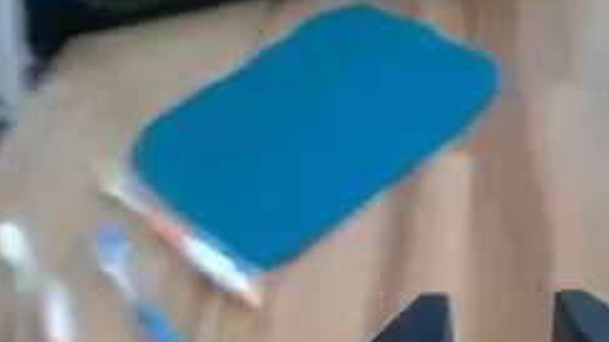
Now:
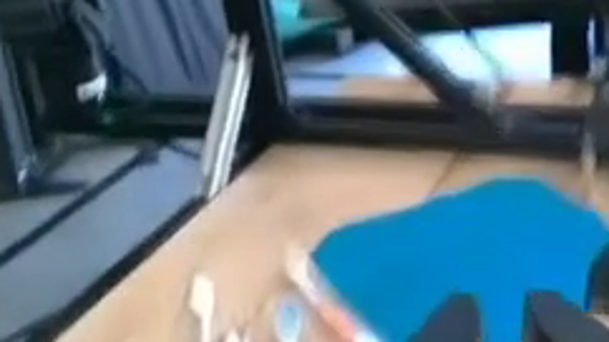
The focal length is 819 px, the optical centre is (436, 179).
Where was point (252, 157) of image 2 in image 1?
[51, 58]
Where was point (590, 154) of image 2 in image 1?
out of view
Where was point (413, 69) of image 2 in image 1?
out of view
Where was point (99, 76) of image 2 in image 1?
out of view
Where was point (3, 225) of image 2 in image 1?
out of view
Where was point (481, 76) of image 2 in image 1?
out of view
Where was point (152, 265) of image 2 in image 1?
out of view
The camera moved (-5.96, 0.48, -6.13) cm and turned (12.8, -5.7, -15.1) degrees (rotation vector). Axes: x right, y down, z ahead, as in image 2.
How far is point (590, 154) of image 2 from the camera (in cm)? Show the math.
In image 1: out of view, so can't triangulate
Estimated depth ≈ 68.8 cm
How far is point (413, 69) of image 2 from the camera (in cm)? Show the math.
In image 1: out of view, so can't triangulate
Estimated depth ≈ 71.1 cm
